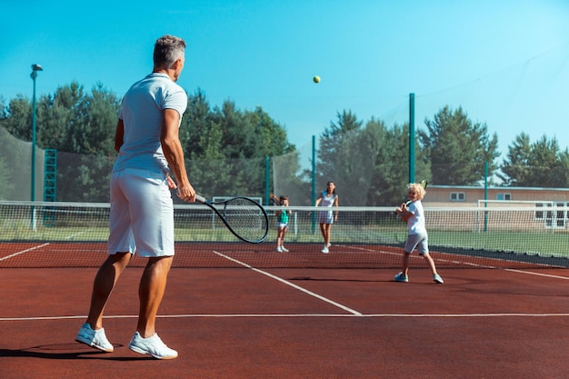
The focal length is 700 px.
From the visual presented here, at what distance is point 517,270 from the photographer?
10.8m

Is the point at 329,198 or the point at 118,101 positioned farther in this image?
the point at 118,101

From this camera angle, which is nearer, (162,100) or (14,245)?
(162,100)

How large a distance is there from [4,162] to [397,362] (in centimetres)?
2104

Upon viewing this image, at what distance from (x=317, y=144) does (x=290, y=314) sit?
16776mm

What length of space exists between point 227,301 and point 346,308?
1197 millimetres

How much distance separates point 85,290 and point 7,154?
16.9 metres

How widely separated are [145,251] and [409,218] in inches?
223

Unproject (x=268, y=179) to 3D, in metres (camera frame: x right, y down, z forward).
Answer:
(-0.51, -0.32, 22.62)

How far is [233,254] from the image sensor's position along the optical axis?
14320 millimetres

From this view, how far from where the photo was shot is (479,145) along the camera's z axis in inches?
742

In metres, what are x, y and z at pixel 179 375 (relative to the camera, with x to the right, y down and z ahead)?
(-0.54, 0.96, 3.61)

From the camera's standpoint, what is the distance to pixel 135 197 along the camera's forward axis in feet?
12.6

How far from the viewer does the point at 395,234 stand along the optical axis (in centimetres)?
1833

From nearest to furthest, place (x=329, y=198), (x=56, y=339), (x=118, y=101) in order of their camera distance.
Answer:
(x=56, y=339)
(x=329, y=198)
(x=118, y=101)

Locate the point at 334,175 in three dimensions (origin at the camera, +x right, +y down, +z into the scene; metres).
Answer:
(1.51, -0.42, 21.45)

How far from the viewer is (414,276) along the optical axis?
9.59m

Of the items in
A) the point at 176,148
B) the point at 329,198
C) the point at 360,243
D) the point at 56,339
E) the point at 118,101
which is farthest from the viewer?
the point at 118,101

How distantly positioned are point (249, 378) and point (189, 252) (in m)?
11.6

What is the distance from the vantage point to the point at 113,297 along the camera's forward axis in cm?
680

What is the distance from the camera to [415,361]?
4012mm

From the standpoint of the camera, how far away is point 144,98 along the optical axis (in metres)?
3.90

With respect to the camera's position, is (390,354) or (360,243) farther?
(360,243)
